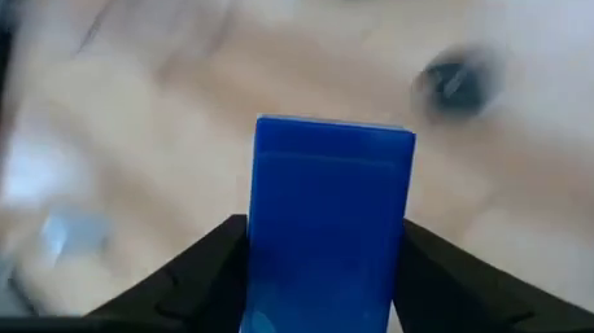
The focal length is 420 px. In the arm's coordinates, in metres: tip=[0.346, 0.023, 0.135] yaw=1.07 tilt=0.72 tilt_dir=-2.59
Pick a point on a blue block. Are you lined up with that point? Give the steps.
Blue block: at (331, 180)
Going straight down, the gripper lands at: (319, 233)
Gap right in the picture ≈ 0.012 m
Gap up in the picture ≈ 0.014 m
Picture right, in the arm's axes = (cos(yaw), sin(yaw)) = (cos(1.07), sin(1.07)) = (0.480, 0.877)
Picture up, in the arm's axes = (-sin(yaw), cos(yaw)) = (-0.877, 0.480)
Move = gap right · picture right + gap up · picture up = 0.012 · (0.480, 0.877) + 0.014 · (-0.877, 0.480) = (-0.007, 0.017) m
New position = tip + move = (0.346, 0.023) + (-0.007, 0.017) = (0.339, 0.040) m
Distance to move = √((-0.007)² + 0.017²) = 0.018 m
Lined up (within 0.02 m)? 0.018 < 0.02, so yes
